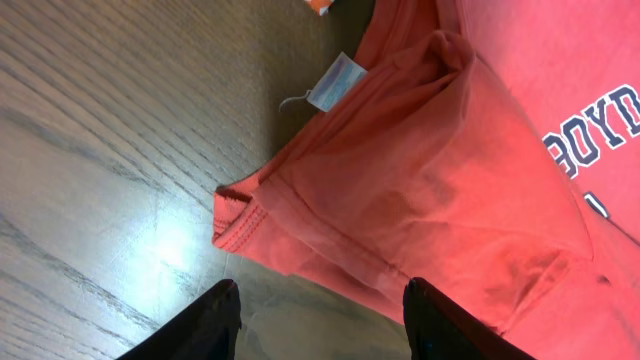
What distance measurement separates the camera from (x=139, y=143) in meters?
0.17

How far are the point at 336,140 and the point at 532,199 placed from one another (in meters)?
0.13

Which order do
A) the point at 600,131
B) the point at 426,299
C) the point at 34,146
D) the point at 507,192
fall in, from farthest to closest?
the point at 600,131 → the point at 507,192 → the point at 34,146 → the point at 426,299

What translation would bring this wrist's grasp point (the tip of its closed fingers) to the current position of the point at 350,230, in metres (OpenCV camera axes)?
(0.017, -0.005, 0.091)

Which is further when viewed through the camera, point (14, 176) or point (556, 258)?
point (556, 258)

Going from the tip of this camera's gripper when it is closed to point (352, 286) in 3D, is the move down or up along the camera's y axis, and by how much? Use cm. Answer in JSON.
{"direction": "down", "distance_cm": 3.2}

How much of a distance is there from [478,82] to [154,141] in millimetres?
179

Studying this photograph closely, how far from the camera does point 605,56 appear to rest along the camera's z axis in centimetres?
22.1

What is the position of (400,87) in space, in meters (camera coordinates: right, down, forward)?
(0.043, -0.052, 0.180)

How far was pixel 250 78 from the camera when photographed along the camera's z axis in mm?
178

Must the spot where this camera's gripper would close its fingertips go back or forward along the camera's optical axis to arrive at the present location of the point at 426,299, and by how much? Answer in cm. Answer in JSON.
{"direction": "back", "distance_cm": 1.7}

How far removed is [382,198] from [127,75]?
151 mm

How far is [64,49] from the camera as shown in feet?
0.52

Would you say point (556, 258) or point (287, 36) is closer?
point (287, 36)

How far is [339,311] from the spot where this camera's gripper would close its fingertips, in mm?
129

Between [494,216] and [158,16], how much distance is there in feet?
0.75

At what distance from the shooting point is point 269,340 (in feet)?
0.68

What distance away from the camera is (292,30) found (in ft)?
0.59

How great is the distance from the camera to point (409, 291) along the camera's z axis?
0.298 feet

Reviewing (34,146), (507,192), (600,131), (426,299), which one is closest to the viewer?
(426,299)

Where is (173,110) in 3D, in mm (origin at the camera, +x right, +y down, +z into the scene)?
(-80, -37, 173)

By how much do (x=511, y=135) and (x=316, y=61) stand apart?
12.3 centimetres

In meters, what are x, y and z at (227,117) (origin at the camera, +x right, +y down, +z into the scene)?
(-0.053, -0.035, 0.180)

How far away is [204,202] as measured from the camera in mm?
184

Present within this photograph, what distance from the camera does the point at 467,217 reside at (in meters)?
0.21

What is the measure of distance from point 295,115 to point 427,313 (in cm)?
13.6

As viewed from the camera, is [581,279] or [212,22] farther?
[581,279]
